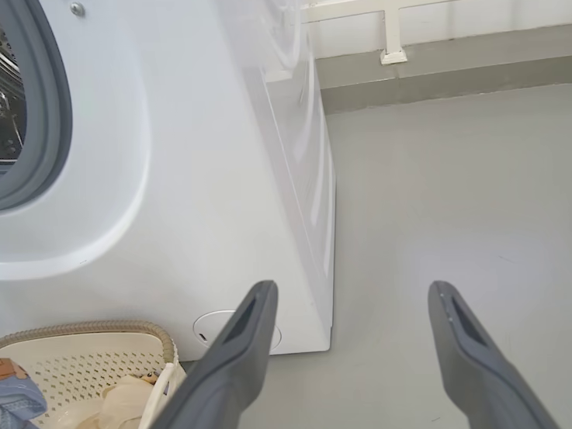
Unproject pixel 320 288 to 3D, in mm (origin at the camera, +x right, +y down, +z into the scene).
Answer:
(41, 87, 449)

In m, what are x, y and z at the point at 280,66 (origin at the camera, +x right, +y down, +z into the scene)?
(-0.004, -0.139, 0.371)

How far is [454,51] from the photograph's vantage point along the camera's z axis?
100.3 cm

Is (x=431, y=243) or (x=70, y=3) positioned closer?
(x=70, y=3)

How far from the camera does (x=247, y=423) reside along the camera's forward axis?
1.522ft

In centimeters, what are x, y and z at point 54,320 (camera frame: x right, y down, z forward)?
(-27.3, 12.6, 48.7)

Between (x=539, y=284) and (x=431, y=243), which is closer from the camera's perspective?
(x=539, y=284)

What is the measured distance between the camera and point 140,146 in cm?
32.0

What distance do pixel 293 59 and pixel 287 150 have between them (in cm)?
14.5

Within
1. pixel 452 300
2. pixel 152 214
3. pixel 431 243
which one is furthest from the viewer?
pixel 431 243

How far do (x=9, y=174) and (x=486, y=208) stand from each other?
646 millimetres

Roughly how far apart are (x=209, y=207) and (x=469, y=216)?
47.8 centimetres

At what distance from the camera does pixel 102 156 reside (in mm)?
339

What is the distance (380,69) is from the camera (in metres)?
0.997

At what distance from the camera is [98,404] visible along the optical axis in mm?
538

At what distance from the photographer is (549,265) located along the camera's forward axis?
511mm

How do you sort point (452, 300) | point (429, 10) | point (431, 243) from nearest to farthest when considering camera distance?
point (452, 300) → point (431, 243) → point (429, 10)

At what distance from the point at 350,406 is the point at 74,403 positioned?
1.231ft

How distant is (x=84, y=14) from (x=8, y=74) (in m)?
0.368

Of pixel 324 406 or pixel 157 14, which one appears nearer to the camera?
pixel 157 14

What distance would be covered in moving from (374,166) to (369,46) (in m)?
0.437

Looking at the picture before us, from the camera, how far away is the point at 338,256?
63.3cm

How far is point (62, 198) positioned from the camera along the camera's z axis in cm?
37.6
